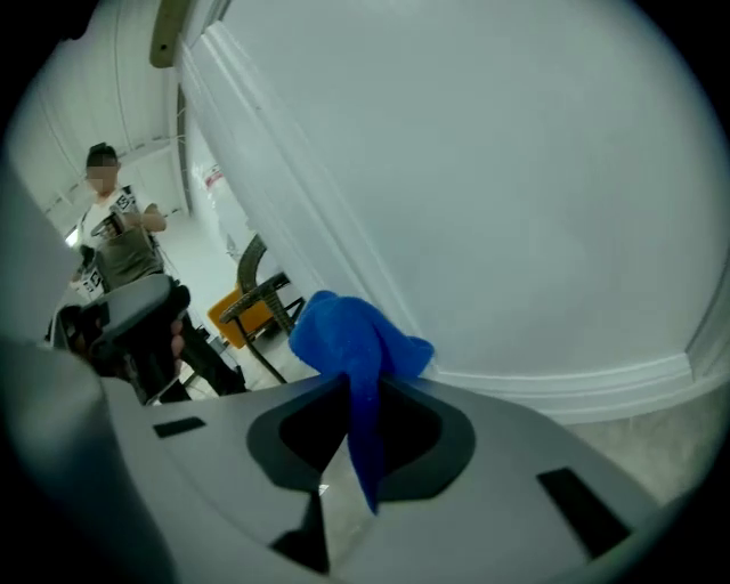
What's the distance from my viewpoint to pixel x=388, y=195? Reply in plain English.
=> The camera is 77mm from pixel x=388, y=195.
If you measured straight from pixel x=388, y=195 to pixel x=504, y=202 with a ruler, what would you get? Reply in plain English.
=> That's roughly 51mm.
Between pixel x=300, y=265 and pixel x=422, y=323, which is at greater depth? Reply in plain English.
=> Pixel x=300, y=265 lies farther out.
Please report the distance between the lens and pixel x=410, y=207. Reply in plain English.
=> 75mm, roughly.
For my depth test, please say which of pixel x=309, y=356 and pixel x=420, y=394 is the farther object. Reply in plain English.
=> Pixel x=309, y=356 is further.
